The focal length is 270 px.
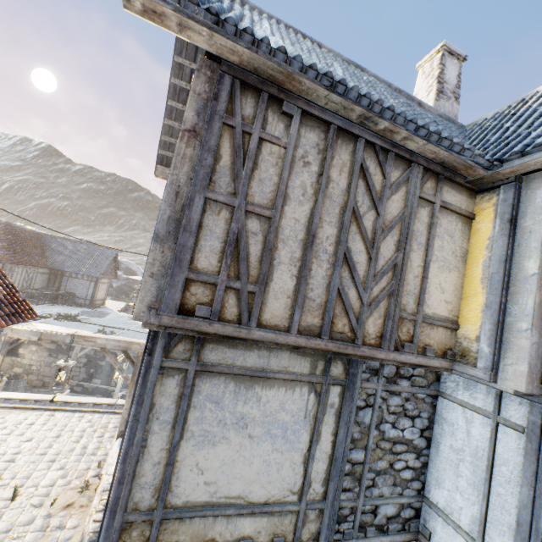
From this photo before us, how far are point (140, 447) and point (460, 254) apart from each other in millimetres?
5265

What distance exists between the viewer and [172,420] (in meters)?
3.39

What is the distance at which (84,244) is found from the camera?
27469 millimetres

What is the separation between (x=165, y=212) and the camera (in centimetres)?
289

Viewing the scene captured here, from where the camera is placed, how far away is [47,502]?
4.98 meters

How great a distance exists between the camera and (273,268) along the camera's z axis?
325cm

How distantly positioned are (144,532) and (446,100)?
1085 centimetres

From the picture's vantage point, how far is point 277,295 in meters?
3.26

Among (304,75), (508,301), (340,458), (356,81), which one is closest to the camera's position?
(304,75)

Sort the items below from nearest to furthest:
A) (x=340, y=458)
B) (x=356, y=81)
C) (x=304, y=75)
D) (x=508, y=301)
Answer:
1. (x=304, y=75)
2. (x=508, y=301)
3. (x=340, y=458)
4. (x=356, y=81)

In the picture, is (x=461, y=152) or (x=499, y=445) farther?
(x=499, y=445)

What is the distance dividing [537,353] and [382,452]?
268 centimetres

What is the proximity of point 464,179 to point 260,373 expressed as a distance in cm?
436

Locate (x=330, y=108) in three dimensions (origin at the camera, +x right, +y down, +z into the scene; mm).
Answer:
(737, -2001, 3344)

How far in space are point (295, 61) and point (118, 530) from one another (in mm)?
5604

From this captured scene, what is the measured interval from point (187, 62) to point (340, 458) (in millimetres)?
7902

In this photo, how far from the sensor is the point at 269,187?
3.25m

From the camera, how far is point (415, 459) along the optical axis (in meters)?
4.68

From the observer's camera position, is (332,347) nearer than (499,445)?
Yes

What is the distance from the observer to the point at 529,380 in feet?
11.3

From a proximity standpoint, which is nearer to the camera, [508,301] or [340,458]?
[508,301]

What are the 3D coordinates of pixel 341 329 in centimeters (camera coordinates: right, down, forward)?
(93, 77, 355)

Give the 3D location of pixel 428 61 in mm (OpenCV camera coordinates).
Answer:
(4572, -6100, 7887)
